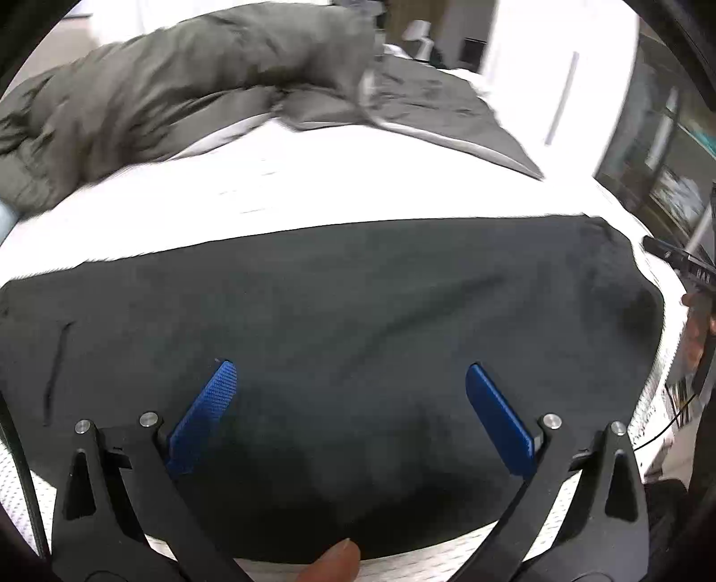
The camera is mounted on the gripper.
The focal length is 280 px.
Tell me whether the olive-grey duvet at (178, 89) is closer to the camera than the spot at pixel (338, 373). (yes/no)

No.

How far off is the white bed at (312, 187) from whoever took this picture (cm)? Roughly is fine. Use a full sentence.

The white bed at (312, 187) lies at roughly 38 centimeters from the camera.

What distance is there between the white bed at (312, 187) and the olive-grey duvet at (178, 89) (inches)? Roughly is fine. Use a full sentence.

The segment joining the white bed at (312, 187) and the olive-grey duvet at (178, 89) has a length of 15 inches.

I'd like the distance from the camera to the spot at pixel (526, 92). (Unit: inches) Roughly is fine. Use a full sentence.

Relative to the camera, the spot at pixel (526, 92) sits at a depth of 75 inches.

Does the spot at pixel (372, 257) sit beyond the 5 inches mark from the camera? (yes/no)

Yes.

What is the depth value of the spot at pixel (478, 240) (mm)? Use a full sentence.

The camera sees the spot at pixel (478, 240) at a depth of 281 millimeters.

